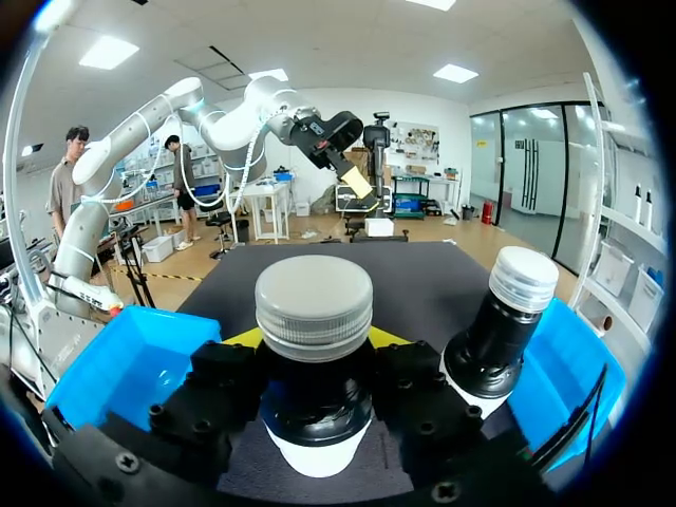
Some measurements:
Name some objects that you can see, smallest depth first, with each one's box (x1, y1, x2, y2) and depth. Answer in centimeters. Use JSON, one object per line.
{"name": "white table", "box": [243, 182, 289, 244], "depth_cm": 212.8}
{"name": "white storage bin", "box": [143, 237, 173, 263], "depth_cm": 214.0}
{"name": "white table", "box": [110, 194, 181, 237], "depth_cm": 217.6}
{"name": "black stool", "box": [200, 202, 232, 260], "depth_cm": 236.1}
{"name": "white box", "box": [365, 219, 394, 237], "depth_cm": 246.1}
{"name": "red fire extinguisher", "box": [482, 201, 493, 225], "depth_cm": 344.7}
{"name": "blue plastic bin", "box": [193, 184, 220, 196], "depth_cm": 374.0}
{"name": "white storage bin", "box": [296, 203, 311, 217], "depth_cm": 406.1}

